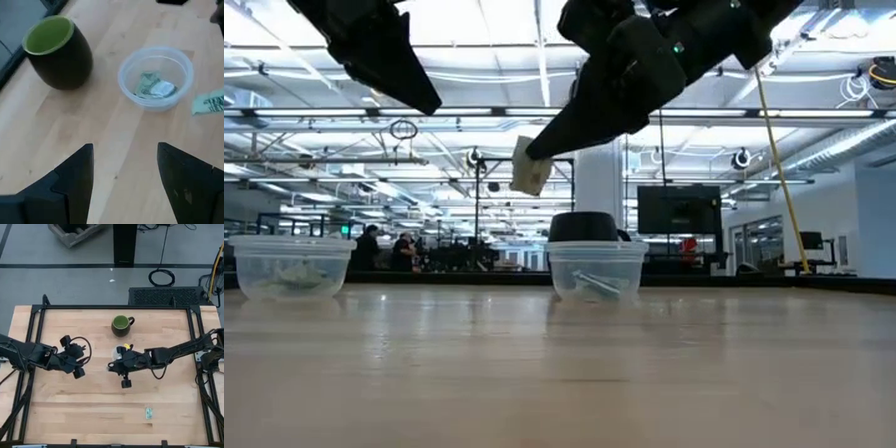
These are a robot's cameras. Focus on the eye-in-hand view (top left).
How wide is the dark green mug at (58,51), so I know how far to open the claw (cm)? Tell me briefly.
That'd be about 9.3 centimetres.
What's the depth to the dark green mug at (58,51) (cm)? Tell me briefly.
Around 29.2 centimetres.
